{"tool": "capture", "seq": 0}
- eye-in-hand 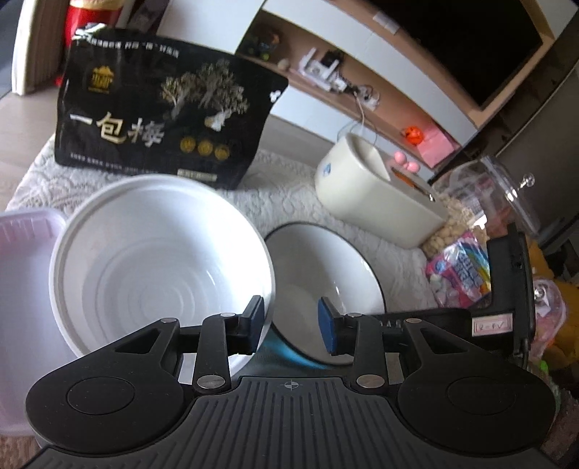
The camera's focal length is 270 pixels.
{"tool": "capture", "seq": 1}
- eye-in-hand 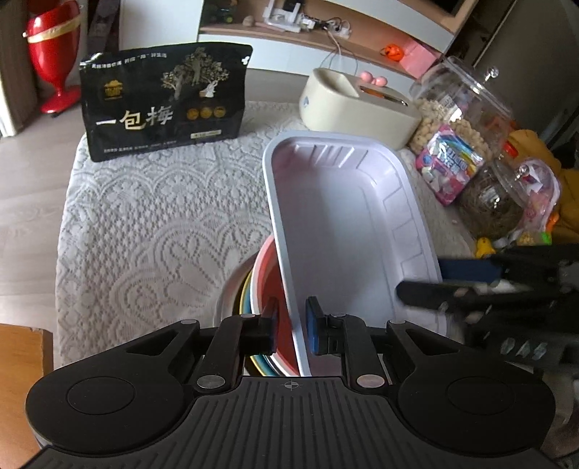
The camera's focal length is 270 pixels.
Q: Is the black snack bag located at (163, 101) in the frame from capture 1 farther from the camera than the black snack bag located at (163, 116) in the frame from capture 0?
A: Yes.
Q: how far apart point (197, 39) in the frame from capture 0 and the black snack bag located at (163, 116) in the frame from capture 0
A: 1.286 m.
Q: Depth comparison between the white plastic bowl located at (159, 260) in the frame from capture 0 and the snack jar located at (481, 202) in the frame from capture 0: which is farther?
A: The snack jar.
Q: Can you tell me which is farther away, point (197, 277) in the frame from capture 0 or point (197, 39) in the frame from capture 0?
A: Point (197, 39) in the frame from capture 0.
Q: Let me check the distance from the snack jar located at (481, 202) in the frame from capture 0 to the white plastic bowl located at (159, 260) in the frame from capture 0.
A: 0.559 m.
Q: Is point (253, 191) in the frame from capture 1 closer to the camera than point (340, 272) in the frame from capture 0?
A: No.
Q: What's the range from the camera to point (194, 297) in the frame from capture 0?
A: 0.187 m.
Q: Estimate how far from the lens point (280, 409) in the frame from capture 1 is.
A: 0.051 m.
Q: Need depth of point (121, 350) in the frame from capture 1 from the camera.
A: 0.064 m.
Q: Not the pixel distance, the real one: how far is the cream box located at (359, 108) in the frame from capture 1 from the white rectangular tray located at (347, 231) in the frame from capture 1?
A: 0.338 m.
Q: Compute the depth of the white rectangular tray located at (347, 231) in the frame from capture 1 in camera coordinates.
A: 0.195 m.
